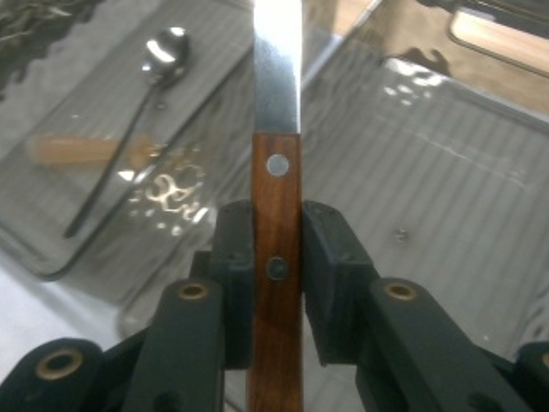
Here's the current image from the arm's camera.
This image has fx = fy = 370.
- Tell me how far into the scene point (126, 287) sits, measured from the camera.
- ~7.8 in.
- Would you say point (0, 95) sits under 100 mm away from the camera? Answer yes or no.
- No.
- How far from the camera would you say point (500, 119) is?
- ~10.4 in.
